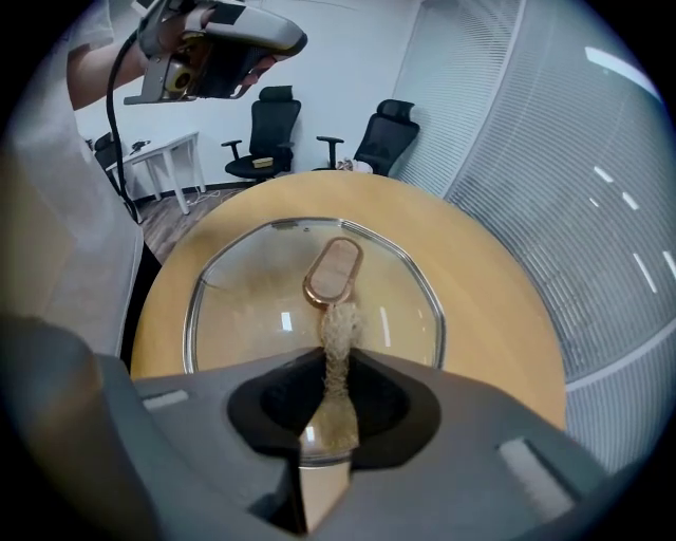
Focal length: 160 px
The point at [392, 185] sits 50.4 centimeters from the camera.
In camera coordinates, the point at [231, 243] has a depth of 19.3 centimeters.
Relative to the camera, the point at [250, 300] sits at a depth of 16.0 centimeters.
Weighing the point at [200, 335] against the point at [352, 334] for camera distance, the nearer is the point at [352, 334].
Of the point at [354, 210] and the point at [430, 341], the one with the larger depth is the point at [354, 210].
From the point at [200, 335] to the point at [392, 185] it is 61.8 centimeters.
